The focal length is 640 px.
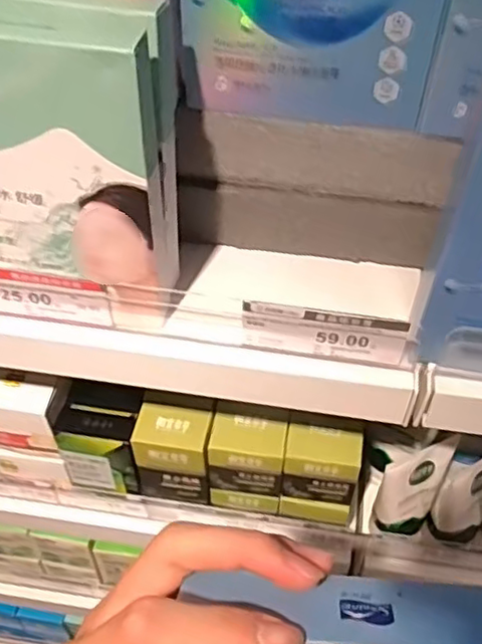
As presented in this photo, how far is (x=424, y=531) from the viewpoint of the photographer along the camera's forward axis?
58.5cm

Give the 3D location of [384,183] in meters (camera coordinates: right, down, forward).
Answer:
(0.095, -0.089, 0.423)

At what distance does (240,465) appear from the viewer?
532mm

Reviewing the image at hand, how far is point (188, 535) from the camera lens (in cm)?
23.9

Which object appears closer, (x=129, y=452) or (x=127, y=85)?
(x=127, y=85)

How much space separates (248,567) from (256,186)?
0.897ft

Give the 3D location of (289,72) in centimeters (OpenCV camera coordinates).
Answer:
(2.9, -14.3, 38.4)

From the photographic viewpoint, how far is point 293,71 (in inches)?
15.07

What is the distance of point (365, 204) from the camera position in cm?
43.7

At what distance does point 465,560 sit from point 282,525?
17.4 centimetres

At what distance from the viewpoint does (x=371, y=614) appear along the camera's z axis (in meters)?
0.226

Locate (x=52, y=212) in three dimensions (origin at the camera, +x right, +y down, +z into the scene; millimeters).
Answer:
(-103, -59, 365)

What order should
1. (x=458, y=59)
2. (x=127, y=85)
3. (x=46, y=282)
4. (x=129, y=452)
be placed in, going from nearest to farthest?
(x=127, y=85) → (x=458, y=59) → (x=46, y=282) → (x=129, y=452)

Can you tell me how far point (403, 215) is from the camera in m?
0.434

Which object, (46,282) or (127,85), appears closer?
(127,85)

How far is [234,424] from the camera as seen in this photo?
21.09 inches

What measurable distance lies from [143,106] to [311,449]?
313mm

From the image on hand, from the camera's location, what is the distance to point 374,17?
35.6 centimetres

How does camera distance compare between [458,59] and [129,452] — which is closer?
[458,59]

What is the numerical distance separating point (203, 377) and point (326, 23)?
0.807 ft

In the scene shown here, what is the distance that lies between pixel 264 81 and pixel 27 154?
0.143 meters

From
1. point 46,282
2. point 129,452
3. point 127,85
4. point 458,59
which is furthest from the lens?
point 129,452

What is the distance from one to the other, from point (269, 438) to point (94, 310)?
0.636 ft
